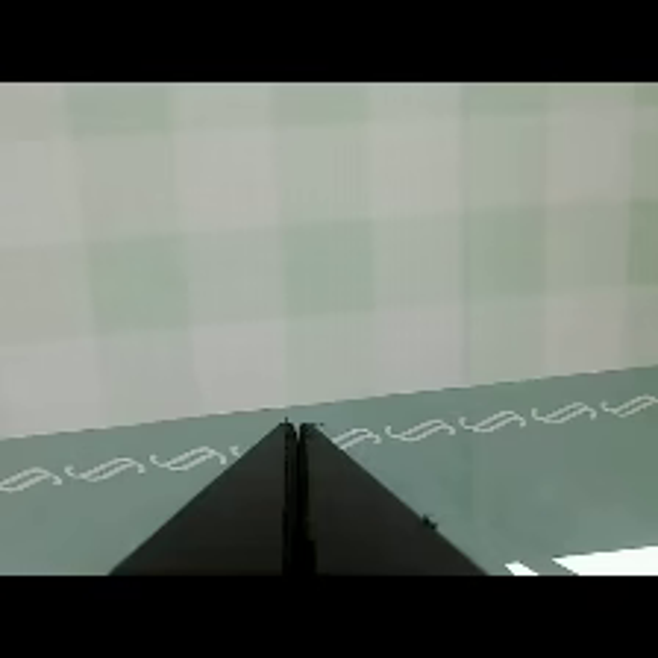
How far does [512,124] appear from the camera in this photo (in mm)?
301

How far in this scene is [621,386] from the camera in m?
0.336

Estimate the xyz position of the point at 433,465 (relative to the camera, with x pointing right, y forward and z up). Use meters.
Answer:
(0.059, 0.328, -0.058)

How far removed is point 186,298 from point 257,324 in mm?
32

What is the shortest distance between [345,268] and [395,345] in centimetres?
4.1

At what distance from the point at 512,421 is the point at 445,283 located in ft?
0.245

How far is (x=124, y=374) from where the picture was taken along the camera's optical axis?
29.7 centimetres

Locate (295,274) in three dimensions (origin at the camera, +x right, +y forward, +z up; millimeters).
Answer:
(-5, 300, 28)

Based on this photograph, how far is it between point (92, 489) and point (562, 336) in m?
0.222

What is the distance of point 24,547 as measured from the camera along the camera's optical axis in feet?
1.003

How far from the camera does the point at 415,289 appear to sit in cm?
31.0

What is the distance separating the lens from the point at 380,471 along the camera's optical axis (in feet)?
1.065

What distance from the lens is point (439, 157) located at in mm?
299

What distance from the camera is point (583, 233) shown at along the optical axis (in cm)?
31.8

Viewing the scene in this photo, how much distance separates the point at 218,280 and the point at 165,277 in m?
0.022

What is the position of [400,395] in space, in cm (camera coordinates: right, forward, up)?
(4.3, 31.9, -2.5)

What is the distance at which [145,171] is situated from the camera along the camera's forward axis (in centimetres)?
28.1

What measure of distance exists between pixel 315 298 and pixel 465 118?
9.8cm
